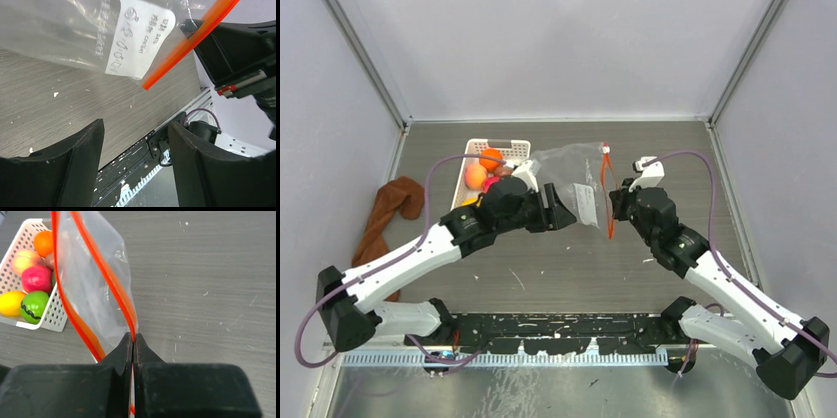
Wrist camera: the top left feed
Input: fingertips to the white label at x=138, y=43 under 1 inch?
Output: No
